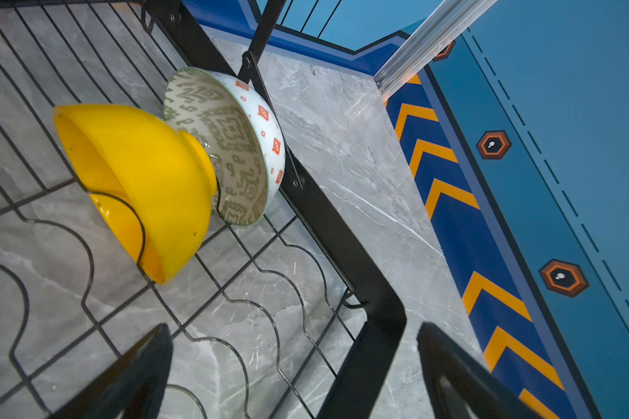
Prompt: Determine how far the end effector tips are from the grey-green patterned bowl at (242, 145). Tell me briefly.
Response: Close to 7.3 inches.

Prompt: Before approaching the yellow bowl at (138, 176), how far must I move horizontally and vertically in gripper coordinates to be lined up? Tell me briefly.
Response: Go 3.0 inches to the left and 1.6 inches up.

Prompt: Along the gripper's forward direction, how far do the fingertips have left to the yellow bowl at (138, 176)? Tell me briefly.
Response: About 1.9 inches, forward only.

